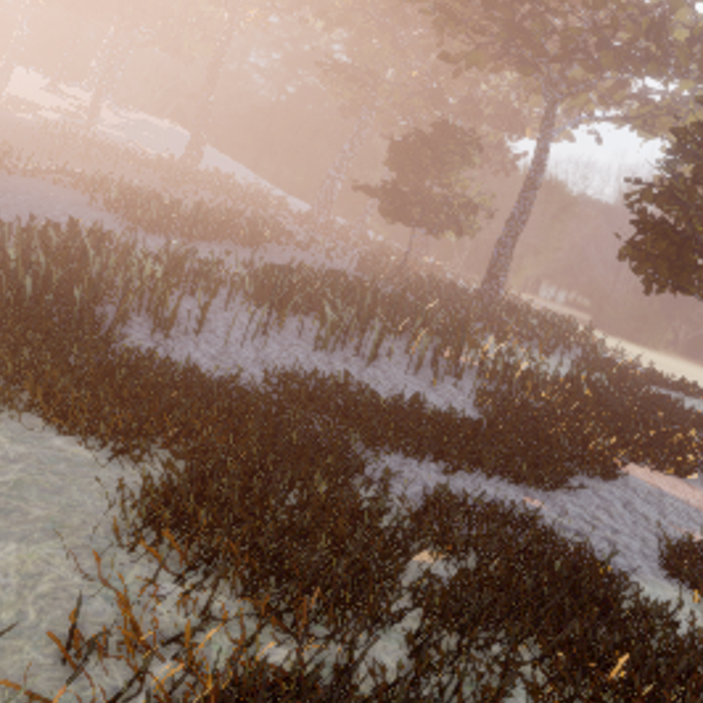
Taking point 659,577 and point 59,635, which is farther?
point 659,577

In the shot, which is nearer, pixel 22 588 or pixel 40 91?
pixel 22 588

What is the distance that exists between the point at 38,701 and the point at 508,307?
29401mm

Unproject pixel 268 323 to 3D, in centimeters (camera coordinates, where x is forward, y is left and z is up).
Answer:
(1872, 165, 74)

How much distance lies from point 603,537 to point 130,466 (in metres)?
6.09

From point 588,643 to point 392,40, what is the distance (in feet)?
154

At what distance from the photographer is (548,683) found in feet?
23.2

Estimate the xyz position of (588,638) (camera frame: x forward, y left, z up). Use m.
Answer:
(8.05, -2.20, -2.53)

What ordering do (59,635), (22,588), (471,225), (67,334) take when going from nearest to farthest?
1. (59,635)
2. (22,588)
3. (67,334)
4. (471,225)

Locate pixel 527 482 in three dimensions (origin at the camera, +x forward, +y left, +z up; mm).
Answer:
(12906, -2685, -1860)

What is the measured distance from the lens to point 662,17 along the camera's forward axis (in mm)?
25472

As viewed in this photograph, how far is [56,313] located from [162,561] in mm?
8731

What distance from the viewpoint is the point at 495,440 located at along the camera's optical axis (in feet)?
46.4

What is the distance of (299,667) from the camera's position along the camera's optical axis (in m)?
6.99

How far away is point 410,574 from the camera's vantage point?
9017 millimetres

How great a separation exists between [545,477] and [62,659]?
8.21m

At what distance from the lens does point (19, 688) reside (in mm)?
5821

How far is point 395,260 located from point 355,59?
16.5m

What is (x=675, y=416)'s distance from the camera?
22.0 meters

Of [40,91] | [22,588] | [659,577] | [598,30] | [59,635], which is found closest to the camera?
[59,635]

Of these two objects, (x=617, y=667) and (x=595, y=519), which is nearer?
(x=617, y=667)

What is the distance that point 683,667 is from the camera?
7.51 meters

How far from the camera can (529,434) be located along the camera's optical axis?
592 inches
